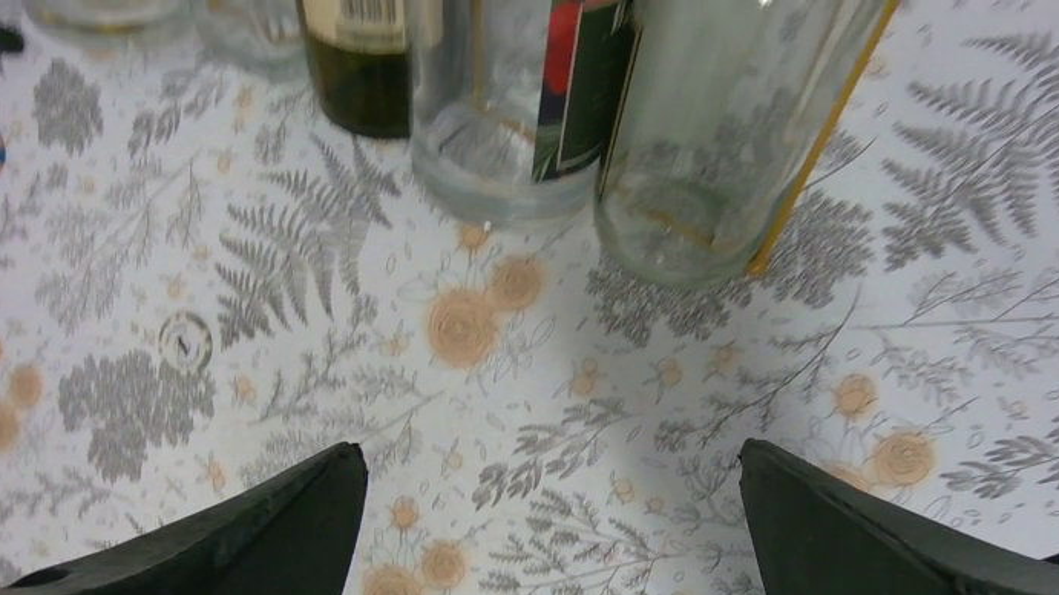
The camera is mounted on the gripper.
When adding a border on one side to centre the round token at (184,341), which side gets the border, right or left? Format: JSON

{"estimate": "left"}

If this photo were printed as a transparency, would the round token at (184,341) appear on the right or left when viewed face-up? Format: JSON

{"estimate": "left"}

